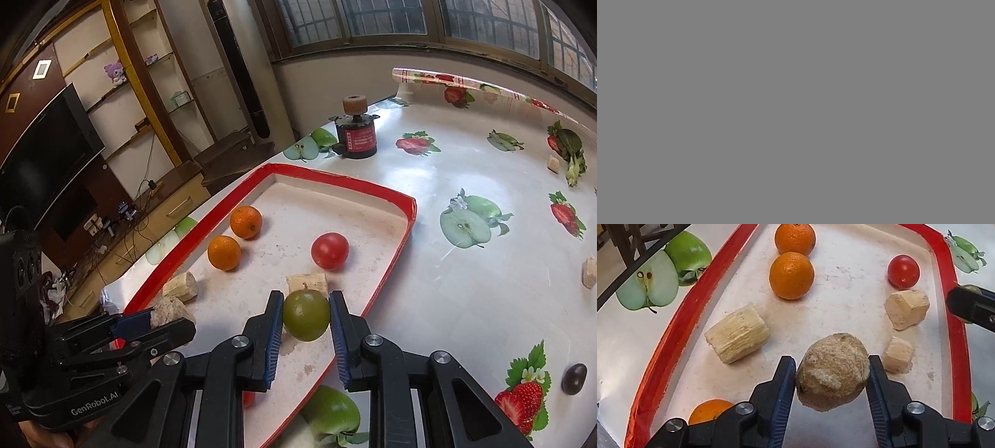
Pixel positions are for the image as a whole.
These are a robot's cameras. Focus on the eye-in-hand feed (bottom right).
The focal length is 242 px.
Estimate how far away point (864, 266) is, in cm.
23.3
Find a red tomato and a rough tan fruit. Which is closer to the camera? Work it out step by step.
Red tomato: pixel (903, 270), depth ≈ 20.9 cm
Rough tan fruit: pixel (833, 370), depth ≈ 10.2 cm
Compare the depths: 10.2 < 20.9
Answer: rough tan fruit
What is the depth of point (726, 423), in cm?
6.7
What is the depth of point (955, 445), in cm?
6.2
